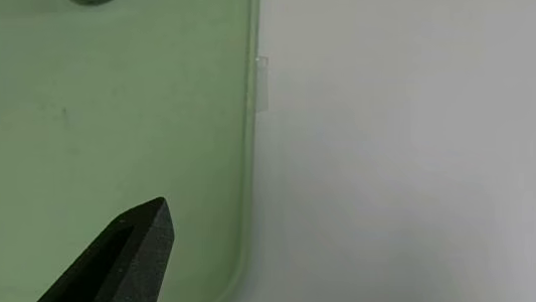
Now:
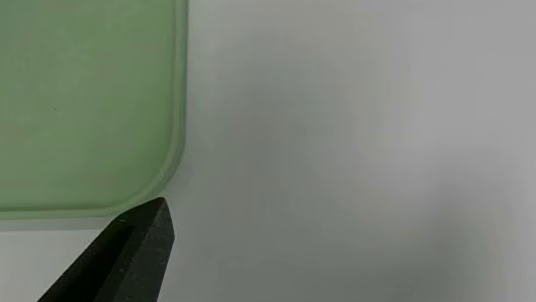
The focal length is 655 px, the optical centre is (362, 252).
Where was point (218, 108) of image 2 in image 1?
[279, 226]
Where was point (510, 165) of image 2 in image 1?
[529, 277]
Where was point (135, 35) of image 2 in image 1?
[209, 164]
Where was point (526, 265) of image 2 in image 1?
out of view
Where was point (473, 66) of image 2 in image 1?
[496, 192]
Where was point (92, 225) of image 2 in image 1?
out of view
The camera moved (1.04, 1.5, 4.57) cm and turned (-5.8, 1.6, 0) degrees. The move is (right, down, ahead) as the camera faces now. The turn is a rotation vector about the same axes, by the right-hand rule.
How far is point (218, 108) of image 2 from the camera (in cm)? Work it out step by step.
Same point in image 1: (279, 226)
Lens distortion: small
Corrected for the turn = (279, 226) rotated by (5.8, -1.6, 0) degrees = (259, 159)
Parallax in y = 159 − 108 = 51 px
Pixels from centre = 159 − 252 = -93 px
Depth = (focal length × move down − pixels from centre × move ahead) ÷ parallax = (655 × 1.5 − (-93) × 4.57) ÷ 51 = (982.5 − (-425.01)) ÷ 51 = 1407.51 ÷ 51 = 27.6 cm
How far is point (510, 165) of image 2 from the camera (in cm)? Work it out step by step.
Same point in image 1: (529, 277)
Lens distortion: small
Corrected for the turn = (529, 277) rotated by (5.8, -1.6, 0) degrees = (510, 211)
Parallax in y = 211 − 165 = 46 px
Pixels from centre = 211 − 252 = -41 px
Depth = (focal length × move down − pixels from centre × move ahead) ÷ parallax = (655 × 1.5 − (-41) × 4.57) ÷ 46 = (982.5 − (-187.37)) ÷ 46 = 1169.87 ÷ 46 = 25.4 cm
